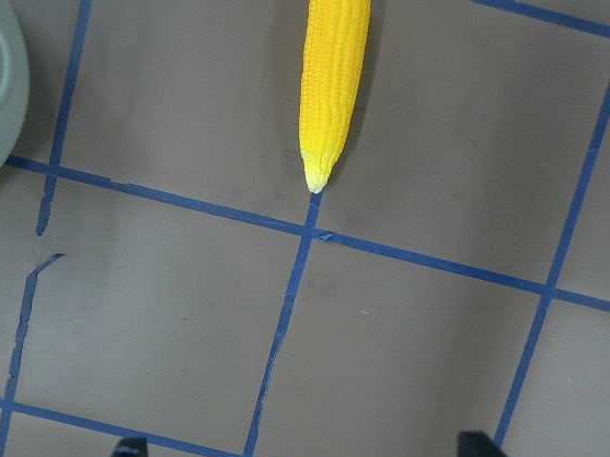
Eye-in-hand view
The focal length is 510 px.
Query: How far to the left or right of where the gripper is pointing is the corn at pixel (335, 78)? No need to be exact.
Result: That's 2 inches right.
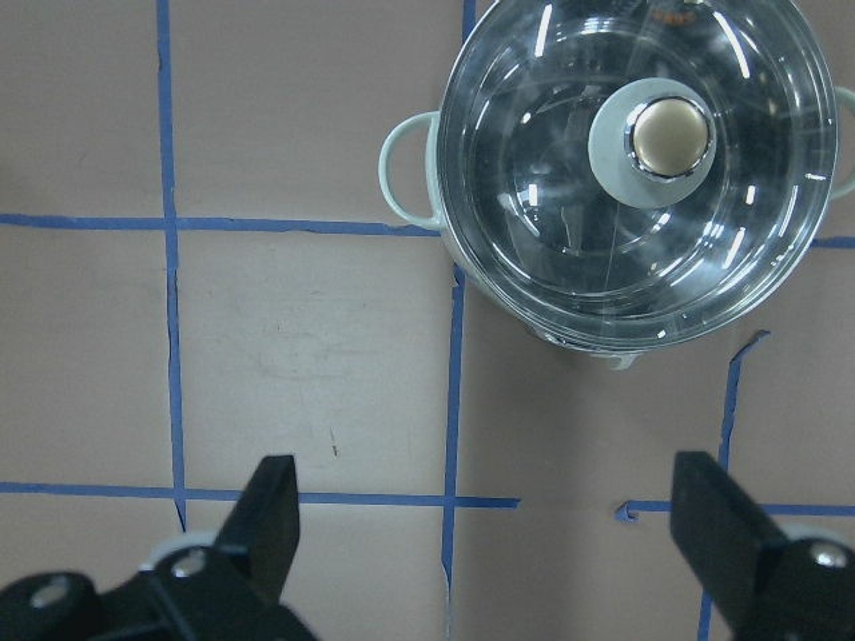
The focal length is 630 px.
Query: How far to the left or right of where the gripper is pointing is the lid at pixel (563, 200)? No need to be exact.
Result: That's 3 inches right.
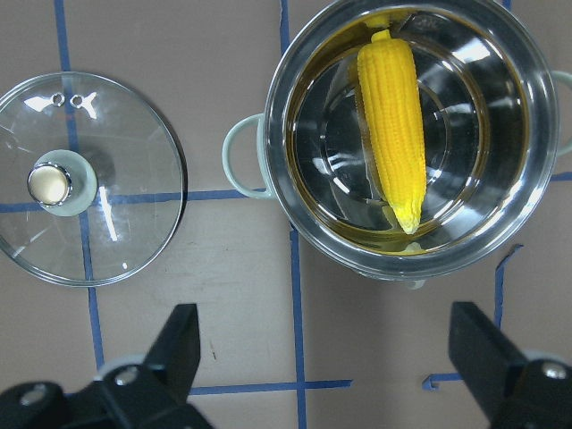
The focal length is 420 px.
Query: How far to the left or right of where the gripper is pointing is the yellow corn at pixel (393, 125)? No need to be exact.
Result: That's 3 inches right.
